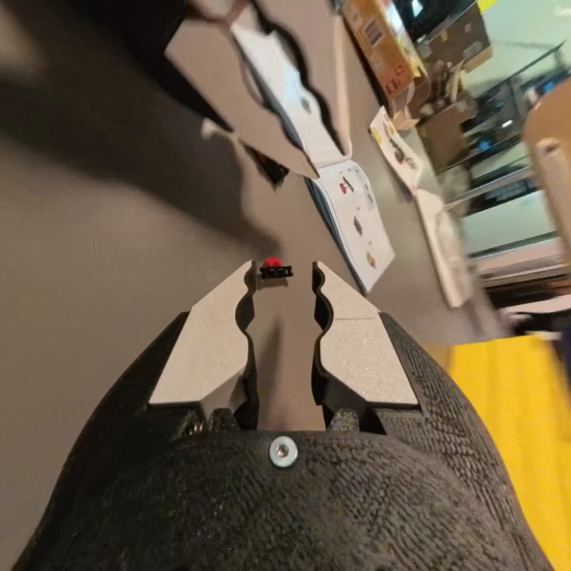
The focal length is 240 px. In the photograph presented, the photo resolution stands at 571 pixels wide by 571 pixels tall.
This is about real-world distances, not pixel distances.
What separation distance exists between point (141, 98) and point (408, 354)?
0.628 ft

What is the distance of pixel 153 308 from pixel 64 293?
0.03 metres

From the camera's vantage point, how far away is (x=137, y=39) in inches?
3.97

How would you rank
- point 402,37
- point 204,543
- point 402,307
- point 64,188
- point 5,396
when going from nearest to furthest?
point 204,543 → point 5,396 → point 64,188 → point 402,307 → point 402,37

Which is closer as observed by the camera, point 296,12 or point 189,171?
point 296,12

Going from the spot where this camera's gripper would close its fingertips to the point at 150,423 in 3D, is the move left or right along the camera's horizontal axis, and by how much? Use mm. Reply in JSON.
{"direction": "left", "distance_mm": 33}

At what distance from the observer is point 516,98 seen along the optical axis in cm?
458.4

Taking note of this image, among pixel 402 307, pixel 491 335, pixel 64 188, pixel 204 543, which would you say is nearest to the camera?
pixel 204 543

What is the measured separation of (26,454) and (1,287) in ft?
0.20

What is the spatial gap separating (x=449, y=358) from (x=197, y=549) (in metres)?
0.42

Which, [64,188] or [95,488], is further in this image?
[64,188]

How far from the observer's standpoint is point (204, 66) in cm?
11.0

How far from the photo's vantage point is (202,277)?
0.468ft

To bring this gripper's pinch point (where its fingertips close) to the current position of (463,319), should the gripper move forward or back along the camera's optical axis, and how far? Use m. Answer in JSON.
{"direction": "forward", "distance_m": 0.302}

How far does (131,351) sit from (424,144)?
297.5cm

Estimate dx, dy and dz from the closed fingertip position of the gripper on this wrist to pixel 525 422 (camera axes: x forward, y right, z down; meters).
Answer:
(0.090, 0.244, 0.153)

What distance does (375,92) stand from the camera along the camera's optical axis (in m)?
0.41

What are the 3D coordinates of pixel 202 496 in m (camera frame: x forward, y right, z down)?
(0.044, -0.015, 0.039)

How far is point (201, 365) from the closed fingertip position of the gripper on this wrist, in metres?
0.09

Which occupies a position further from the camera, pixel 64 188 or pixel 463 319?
pixel 463 319

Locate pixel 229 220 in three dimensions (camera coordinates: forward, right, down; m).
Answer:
(0.164, -0.038, -0.045)

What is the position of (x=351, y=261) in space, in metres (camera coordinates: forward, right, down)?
(0.241, 0.066, -0.024)

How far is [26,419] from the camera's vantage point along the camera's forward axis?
0.09m

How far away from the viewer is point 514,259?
3339 millimetres

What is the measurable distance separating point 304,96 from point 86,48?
7.26 inches

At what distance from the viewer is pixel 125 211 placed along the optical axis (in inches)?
4.84

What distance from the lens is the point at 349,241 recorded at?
247mm
